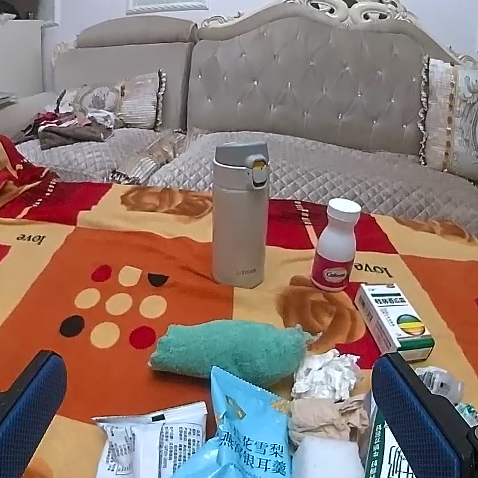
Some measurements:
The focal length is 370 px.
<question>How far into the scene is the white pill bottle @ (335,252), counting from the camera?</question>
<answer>416 mm</answer>
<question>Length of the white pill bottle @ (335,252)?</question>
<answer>113 mm</answer>
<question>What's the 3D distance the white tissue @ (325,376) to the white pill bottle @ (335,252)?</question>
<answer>170 mm</answer>
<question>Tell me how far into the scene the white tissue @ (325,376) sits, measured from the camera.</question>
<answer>292 mm</answer>
